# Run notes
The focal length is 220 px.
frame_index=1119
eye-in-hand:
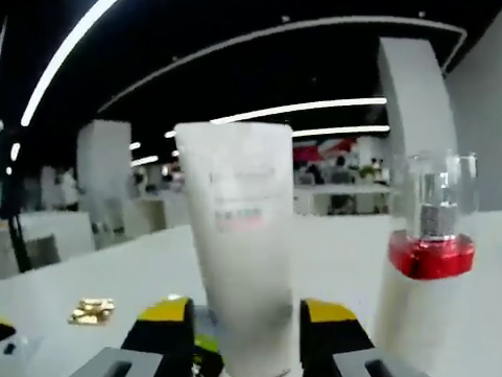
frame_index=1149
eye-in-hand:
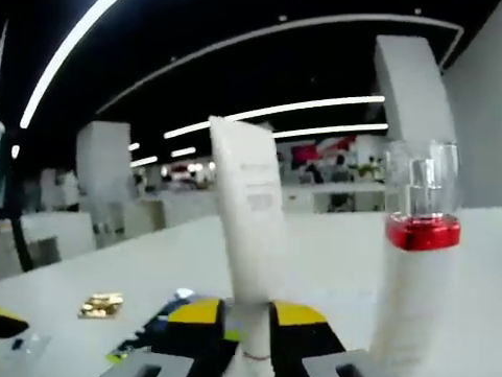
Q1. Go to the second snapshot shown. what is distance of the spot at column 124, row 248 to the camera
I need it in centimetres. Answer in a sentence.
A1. It's 54.8 centimetres away.

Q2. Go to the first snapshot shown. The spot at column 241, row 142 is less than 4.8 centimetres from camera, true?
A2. no

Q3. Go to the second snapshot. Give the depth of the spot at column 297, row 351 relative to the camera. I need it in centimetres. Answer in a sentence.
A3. The spot at column 297, row 351 sits about 6.3 centimetres away.

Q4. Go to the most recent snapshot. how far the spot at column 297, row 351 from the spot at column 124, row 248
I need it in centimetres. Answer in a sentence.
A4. My estimate is 62.7 centimetres.

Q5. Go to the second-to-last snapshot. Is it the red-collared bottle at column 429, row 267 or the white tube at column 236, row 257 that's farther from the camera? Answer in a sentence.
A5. It's the white tube.

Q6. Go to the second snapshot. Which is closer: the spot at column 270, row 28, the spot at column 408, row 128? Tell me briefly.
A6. The spot at column 408, row 128, I think.

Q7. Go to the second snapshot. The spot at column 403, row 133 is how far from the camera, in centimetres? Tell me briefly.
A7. Close to 181.4 centimetres.

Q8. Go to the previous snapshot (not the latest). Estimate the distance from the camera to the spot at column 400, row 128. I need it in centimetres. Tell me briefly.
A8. Roughly 201.8 centimetres from the viewpoint.

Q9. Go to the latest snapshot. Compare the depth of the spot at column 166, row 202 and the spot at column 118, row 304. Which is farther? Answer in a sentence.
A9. The spot at column 166, row 202 is the more distant one.

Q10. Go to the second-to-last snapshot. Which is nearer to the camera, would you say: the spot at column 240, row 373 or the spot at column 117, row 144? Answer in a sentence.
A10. The spot at column 240, row 373 is nearer.

